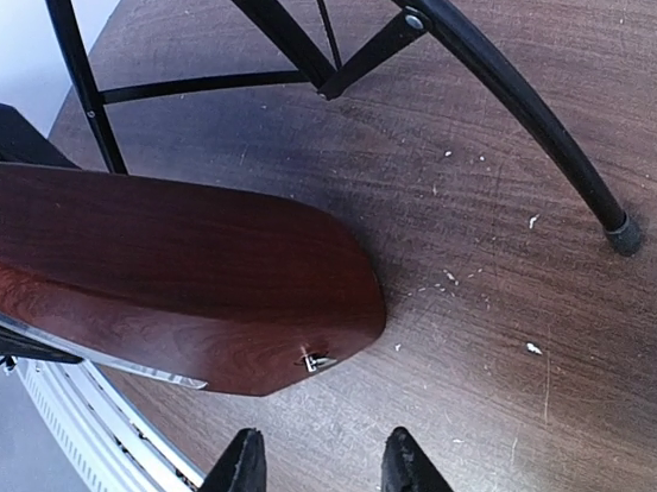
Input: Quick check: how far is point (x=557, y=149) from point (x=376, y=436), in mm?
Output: The distance is about 179 mm.
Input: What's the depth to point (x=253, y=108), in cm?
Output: The camera is 32.2 cm from point (x=253, y=108).
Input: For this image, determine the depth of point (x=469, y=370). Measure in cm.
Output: It's about 20.3 cm away.
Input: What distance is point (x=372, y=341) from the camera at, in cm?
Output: Close to 22.4 cm.
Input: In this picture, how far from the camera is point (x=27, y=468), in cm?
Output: Looks like 38.7 cm.
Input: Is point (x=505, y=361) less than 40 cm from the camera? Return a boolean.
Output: true
